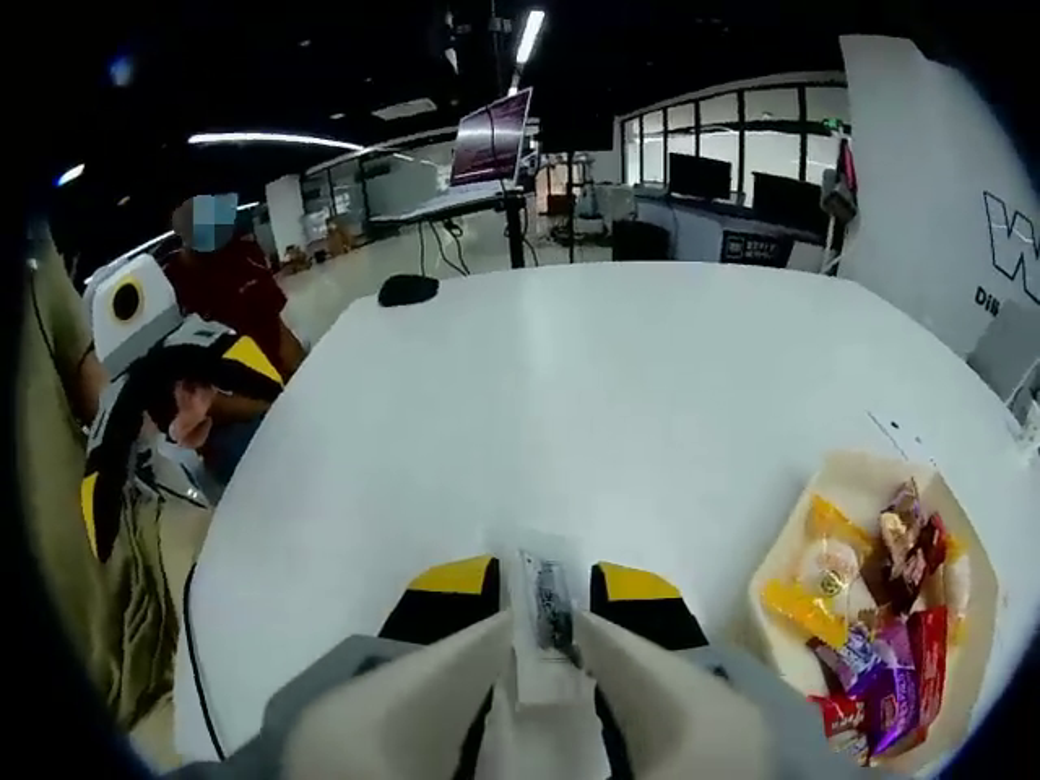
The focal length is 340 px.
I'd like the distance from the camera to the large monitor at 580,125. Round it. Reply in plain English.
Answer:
The depth is 179 centimeters.
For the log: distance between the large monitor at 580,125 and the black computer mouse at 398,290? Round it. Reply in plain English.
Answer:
~229 centimeters
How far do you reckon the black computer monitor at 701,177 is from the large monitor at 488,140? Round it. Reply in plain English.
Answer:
Roughly 226 centimeters.
